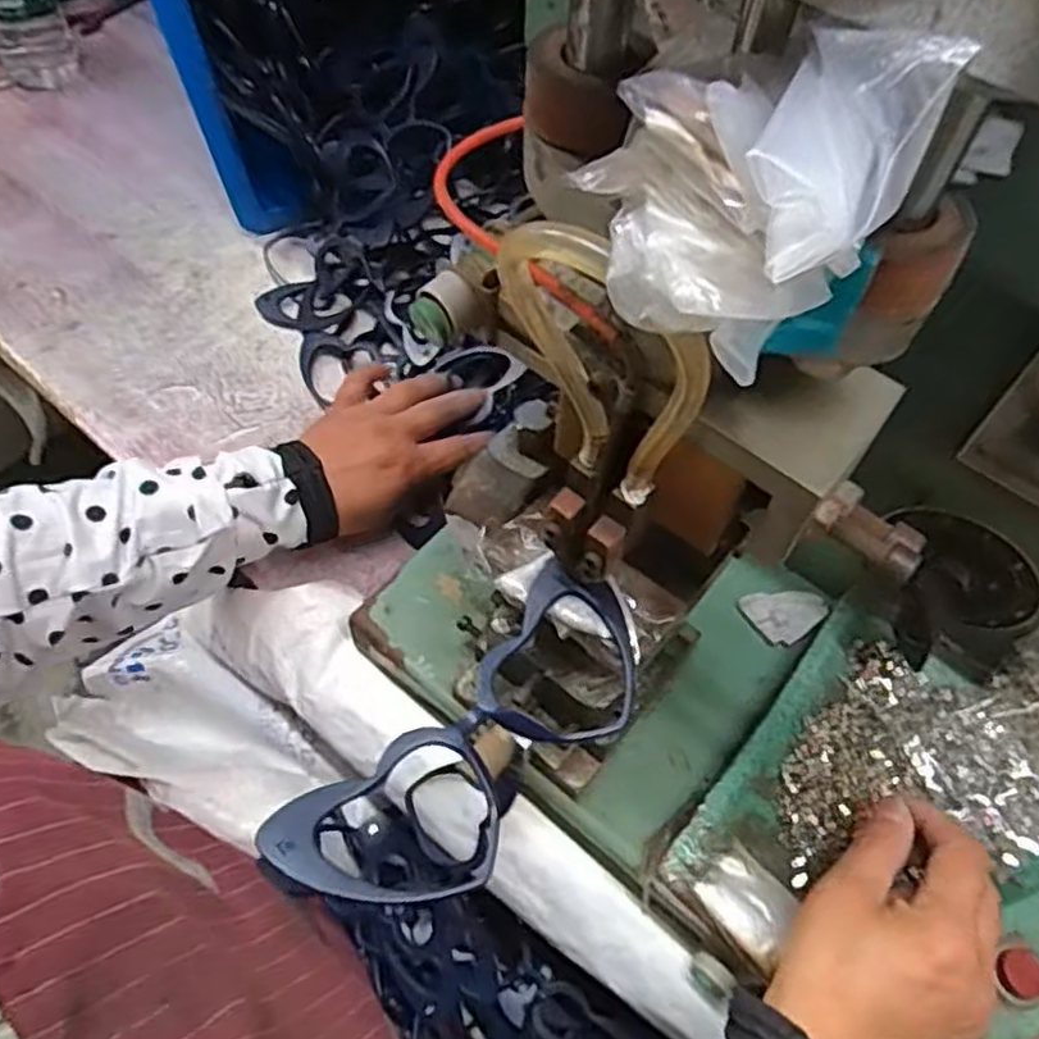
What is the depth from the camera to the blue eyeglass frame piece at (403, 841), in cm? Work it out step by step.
Edge pixels: (296, 888), (616, 589)
True size across the line of sight ≈ 15.1 cm
Apparent size = √((616 - 296)² + (888 - 589)²) = 438 px
Focal length ≈ 840 px
Distance = focal length × true size / apparent size = 840 × 15.1 / 438 = 29.0 cm
